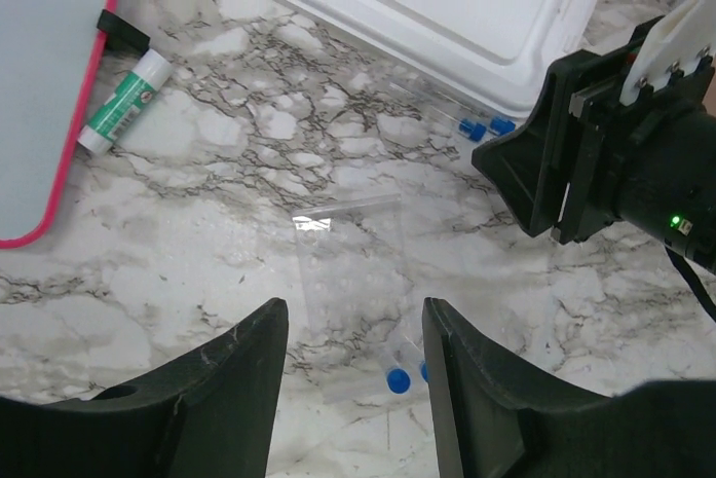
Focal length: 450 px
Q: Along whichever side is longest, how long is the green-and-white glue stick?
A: Best guess, 3.2 in.
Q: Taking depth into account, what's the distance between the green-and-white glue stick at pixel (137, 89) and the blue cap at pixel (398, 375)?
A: They're about 10.1 in apart.
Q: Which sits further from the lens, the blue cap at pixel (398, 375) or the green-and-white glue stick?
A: The green-and-white glue stick is farther.
